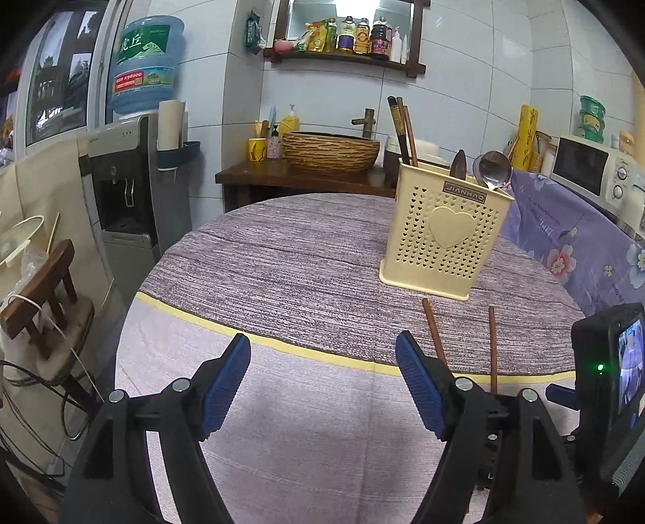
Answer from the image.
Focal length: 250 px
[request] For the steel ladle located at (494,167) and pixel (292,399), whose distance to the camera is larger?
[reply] The steel ladle located at (494,167).
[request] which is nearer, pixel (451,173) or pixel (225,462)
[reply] Pixel (225,462).
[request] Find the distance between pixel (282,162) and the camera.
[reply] 99.3 cm.
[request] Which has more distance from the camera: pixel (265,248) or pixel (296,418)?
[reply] Pixel (265,248).
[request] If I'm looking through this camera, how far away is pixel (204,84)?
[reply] 64.5 cm.
